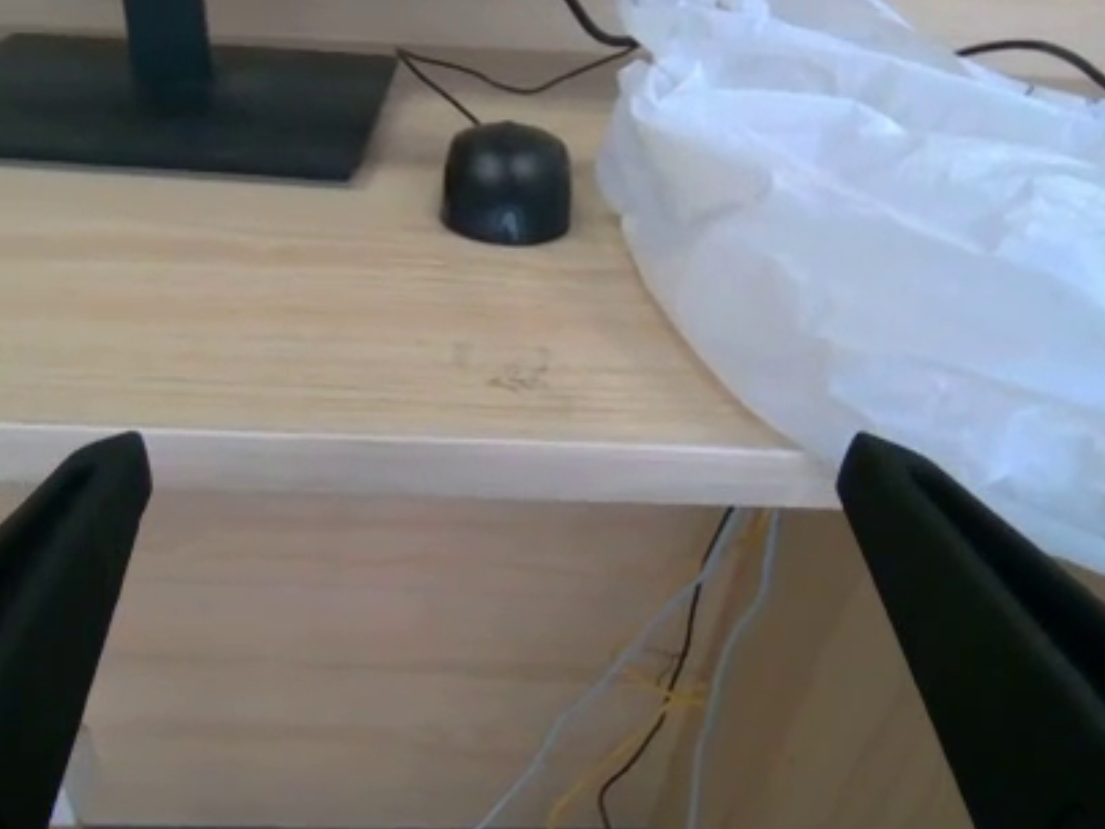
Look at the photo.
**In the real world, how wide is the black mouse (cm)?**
4.6 cm

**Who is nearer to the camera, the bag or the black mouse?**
the bag

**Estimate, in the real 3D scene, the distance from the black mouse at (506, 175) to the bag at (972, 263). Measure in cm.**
17.8 cm

